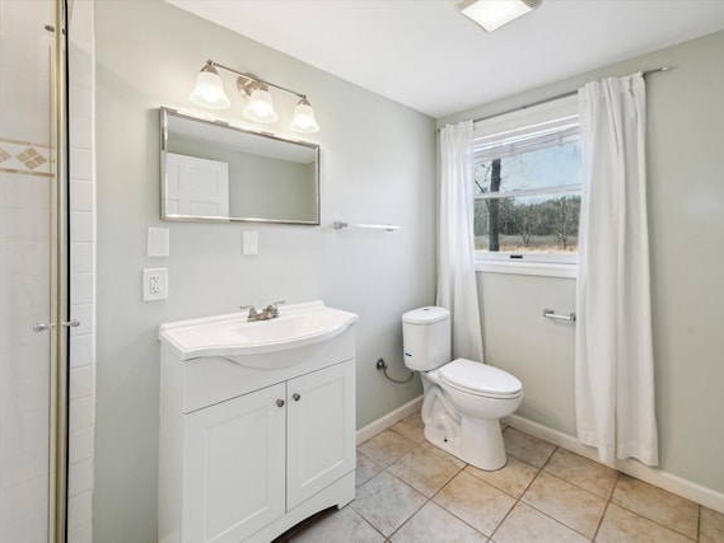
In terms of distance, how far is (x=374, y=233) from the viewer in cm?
219

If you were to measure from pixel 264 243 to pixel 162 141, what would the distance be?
0.59 meters

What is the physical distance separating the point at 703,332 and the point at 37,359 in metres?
2.79

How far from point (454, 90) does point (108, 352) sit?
2330mm

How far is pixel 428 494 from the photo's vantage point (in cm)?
170

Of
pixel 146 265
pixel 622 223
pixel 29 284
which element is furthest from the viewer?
pixel 622 223

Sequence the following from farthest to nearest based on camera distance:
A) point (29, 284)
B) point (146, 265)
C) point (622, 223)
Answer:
point (622, 223), point (146, 265), point (29, 284)

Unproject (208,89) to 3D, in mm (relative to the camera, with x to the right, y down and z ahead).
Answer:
(-620, -734, 1339)

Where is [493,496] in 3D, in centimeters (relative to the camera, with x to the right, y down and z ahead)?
(67, 114, 168)

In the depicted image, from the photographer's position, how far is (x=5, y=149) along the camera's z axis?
1057 millimetres

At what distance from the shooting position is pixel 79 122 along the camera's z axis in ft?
3.83

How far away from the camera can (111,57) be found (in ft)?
4.04

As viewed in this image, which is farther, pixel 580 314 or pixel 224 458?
pixel 580 314

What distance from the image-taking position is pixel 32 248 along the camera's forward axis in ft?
3.61

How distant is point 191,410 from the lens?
1.13 meters

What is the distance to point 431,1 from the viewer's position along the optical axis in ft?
4.47

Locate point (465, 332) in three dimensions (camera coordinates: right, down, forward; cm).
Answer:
(76, 45, 243)

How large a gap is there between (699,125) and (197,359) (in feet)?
8.00

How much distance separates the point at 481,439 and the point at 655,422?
0.87m

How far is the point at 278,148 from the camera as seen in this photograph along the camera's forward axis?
1.68m

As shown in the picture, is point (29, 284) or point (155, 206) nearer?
point (29, 284)

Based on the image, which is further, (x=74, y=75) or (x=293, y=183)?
(x=293, y=183)

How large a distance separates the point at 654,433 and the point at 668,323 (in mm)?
564
